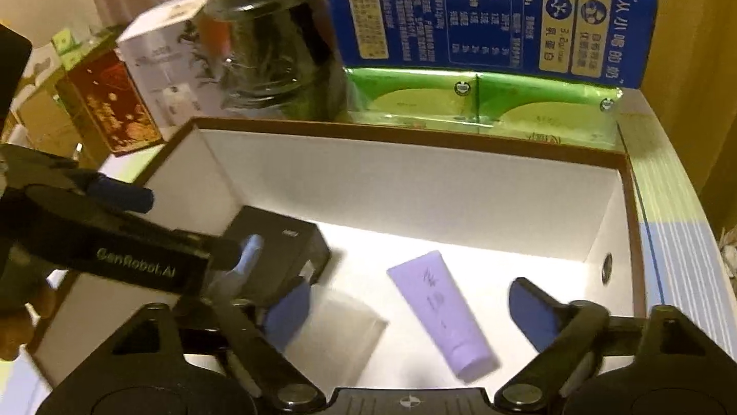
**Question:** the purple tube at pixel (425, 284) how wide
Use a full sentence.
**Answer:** The purple tube at pixel (425, 284) is roughly 33 mm across.

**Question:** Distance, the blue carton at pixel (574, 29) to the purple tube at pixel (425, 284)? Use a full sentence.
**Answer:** The blue carton at pixel (574, 29) and the purple tube at pixel (425, 284) sit about 231 mm from each other.

